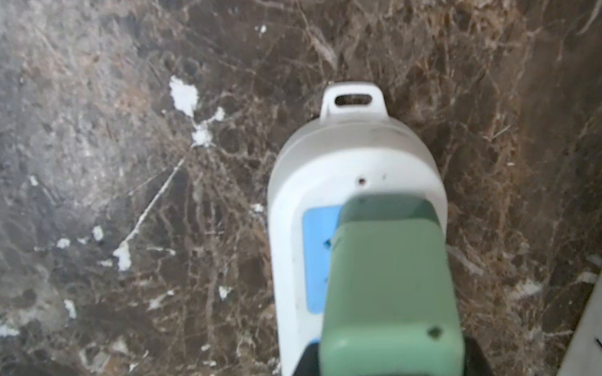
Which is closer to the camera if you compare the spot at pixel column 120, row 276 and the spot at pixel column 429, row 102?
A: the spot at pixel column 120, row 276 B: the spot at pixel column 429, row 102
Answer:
B
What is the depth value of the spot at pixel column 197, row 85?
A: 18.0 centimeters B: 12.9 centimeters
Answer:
B
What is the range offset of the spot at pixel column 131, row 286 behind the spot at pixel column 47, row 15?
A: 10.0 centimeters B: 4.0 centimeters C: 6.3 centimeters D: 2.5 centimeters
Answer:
B
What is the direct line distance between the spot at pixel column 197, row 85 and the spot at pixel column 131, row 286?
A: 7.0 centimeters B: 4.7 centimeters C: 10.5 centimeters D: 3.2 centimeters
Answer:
A
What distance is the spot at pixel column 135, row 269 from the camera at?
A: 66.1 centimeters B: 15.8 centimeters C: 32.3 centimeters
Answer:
B
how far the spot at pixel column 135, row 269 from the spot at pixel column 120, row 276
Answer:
0.5 centimeters
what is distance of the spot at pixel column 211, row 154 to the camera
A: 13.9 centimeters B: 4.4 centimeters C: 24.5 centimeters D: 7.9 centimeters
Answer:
A
